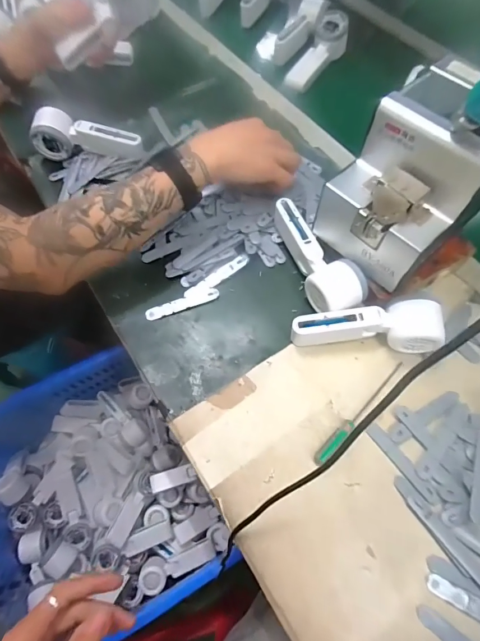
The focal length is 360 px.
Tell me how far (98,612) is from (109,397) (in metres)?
0.584

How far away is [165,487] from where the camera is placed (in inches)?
30.78

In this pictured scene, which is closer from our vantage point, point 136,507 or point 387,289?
point 387,289

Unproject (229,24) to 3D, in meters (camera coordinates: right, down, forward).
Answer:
(-0.022, -0.583, 0.704)

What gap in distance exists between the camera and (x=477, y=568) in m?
0.323

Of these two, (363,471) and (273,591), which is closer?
(273,591)

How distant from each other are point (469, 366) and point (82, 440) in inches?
30.27

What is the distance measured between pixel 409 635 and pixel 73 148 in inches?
27.62

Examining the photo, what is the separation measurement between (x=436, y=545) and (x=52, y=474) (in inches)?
29.43

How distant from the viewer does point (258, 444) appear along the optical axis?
1.223 feet

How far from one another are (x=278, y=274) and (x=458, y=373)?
0.239 metres

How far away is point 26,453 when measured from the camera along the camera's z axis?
82.7cm

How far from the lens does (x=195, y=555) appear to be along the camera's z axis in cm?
76.8

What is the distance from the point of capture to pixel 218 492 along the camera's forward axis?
359 millimetres

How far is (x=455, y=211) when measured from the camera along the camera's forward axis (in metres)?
0.341

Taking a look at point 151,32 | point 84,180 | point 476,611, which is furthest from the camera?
point 151,32

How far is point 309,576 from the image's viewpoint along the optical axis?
33.5 centimetres

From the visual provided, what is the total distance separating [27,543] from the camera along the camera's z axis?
741mm

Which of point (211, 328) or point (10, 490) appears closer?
point (211, 328)

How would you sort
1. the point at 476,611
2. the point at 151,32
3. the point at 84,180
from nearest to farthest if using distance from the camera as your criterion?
the point at 476,611 < the point at 84,180 < the point at 151,32

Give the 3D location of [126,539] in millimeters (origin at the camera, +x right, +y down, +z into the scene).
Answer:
(-228, 440, 716)

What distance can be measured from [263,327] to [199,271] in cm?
11.1

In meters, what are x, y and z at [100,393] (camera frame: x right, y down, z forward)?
(-0.332, 0.175, 0.851)
